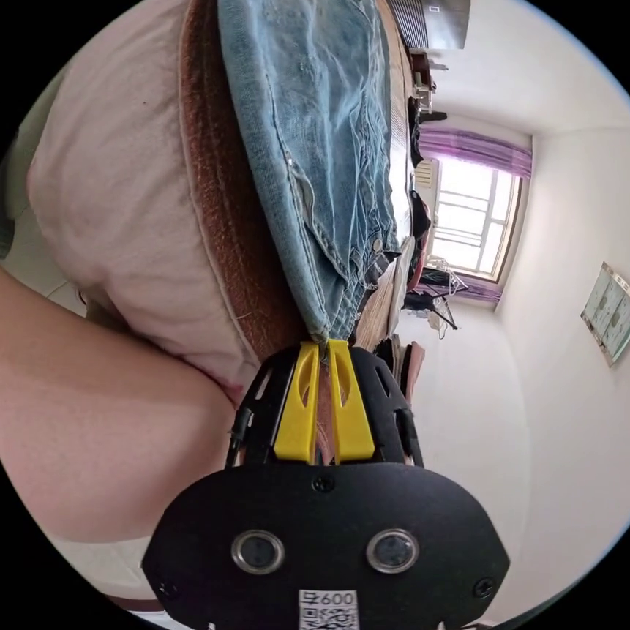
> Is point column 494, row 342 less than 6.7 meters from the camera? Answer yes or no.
yes
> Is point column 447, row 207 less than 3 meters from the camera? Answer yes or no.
no
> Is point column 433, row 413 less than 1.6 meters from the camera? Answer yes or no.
no
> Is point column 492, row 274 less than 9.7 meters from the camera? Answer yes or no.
yes
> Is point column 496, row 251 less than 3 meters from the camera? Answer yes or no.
no
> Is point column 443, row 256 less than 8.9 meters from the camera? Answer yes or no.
yes
